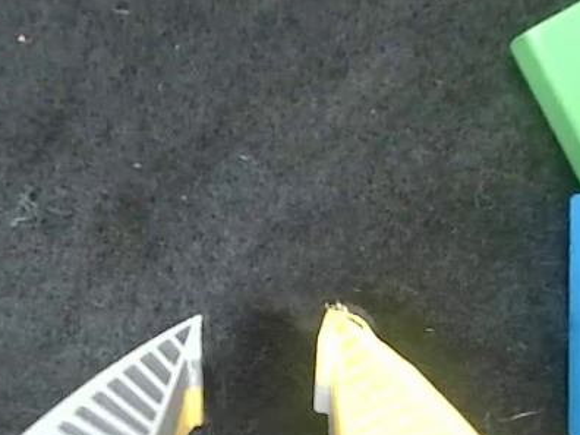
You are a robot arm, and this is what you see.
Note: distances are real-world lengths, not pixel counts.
**Question:** If I drew a straight line from pixel (557,128) to pixel (5,229), how long would it be?
**Answer:** Looks like 4 in.

**Question:** If I drew a straight line from pixel (396,180) to pixel (0,270), how long would it be?
**Answer:** Looks like 3 in.

**Question:** What's the camera depth reading for pixel (0,270)?
**Answer:** It's roughly 5 in from the lens.

**Question:** Tell me how far into the scene pixel (557,128) sits, measured from the camera.
**Answer:** About 5 in from the camera.

**Question:** what is distance of pixel (5,229) to the camera
**Answer:** Close to 5 in.

**Question:** camera to pixel (75,257) distance pls
**Answer:** 5 in.

**Question:** Tell me if pixel (229,100) is nearer to the camera than 3 in.
**Answer:** No

